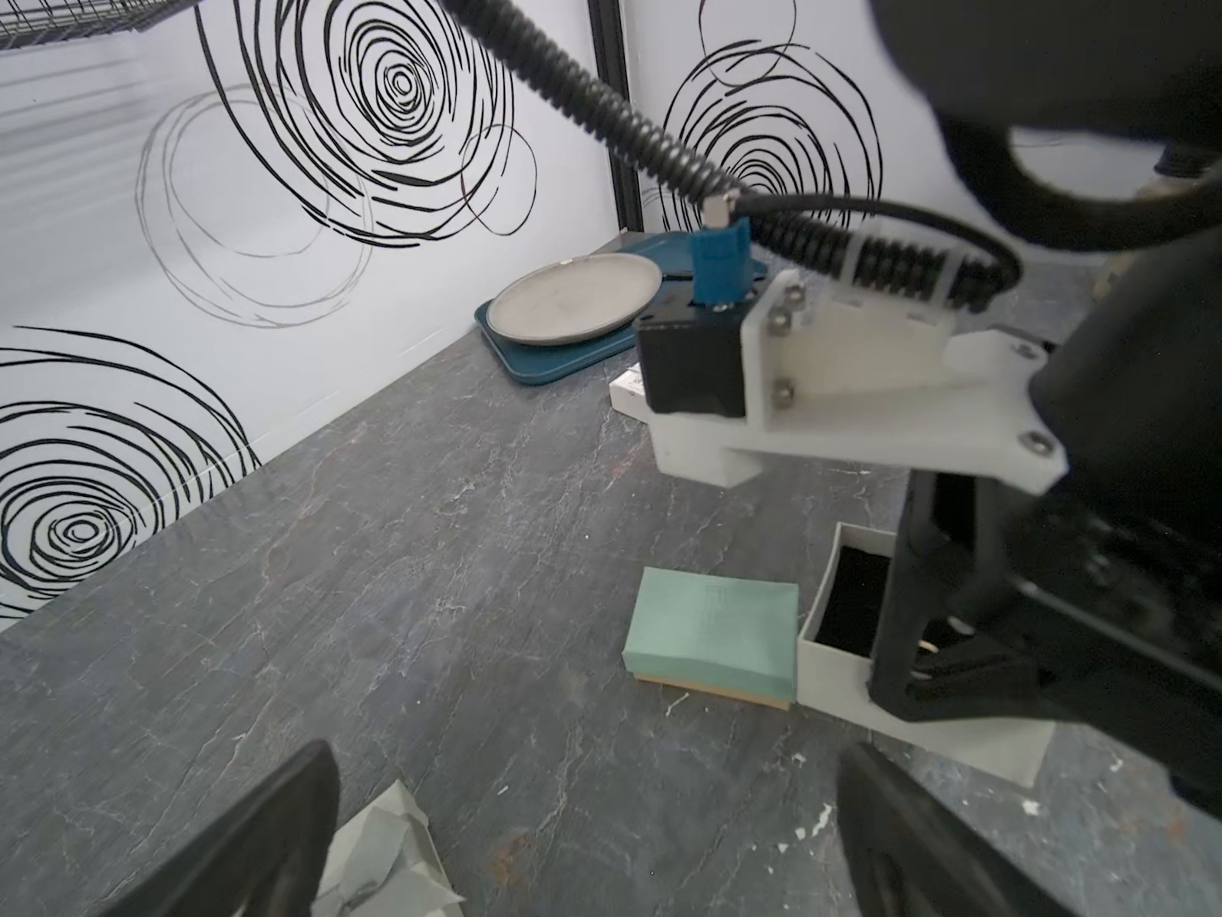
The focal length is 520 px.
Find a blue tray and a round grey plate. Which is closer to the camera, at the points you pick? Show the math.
Blue tray: at (530, 362), depth ≈ 52.8 cm
Round grey plate: at (576, 299), depth ≈ 60.6 cm
Comparison: 52.8 < 60.6
Closer to the camera: blue tray
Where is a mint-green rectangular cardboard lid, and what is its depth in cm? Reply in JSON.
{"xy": [715, 628], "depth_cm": 25.2}
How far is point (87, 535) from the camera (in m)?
0.46
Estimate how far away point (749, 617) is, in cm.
25.2
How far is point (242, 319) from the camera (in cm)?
50.4
